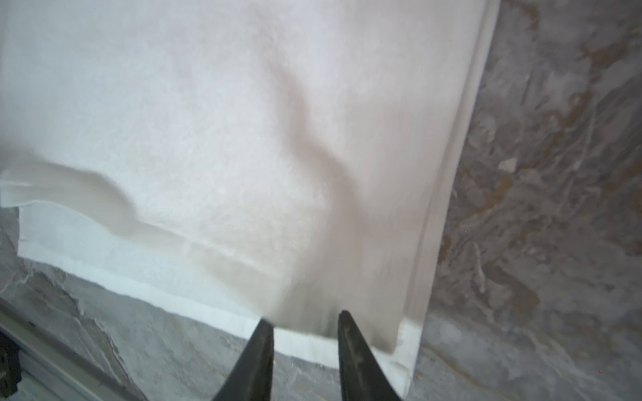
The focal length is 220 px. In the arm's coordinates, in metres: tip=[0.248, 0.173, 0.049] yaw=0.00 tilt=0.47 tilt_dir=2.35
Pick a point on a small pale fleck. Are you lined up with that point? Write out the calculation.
Small pale fleck: at (509, 164)
Spot straight below the gripper: (324, 282)
Error right in the image ≈ 0.079 m
Error up in the image ≈ 0.062 m
Image right, in the arm's axes = (cos(yaw), sin(yaw)) = (cos(0.00), sin(0.00)) = (1.000, 0.000)
Image up, in the arm's axes = (-sin(yaw), cos(yaw)) = (0.000, 1.000)
Move = error right * image right + error up * image up = 0.079 * (1.000, 0.000) + 0.062 * (0.000, 1.000) = (0.079, 0.062) m
New position = tip + move = (0.248, 0.173) + (0.079, 0.062) = (0.327, 0.235) m
Distance to move = sqrt(0.079^2 + 0.062^2) = 0.100 m
Lined up (within 0.02 m)? 0.100 >= 0.02, so no
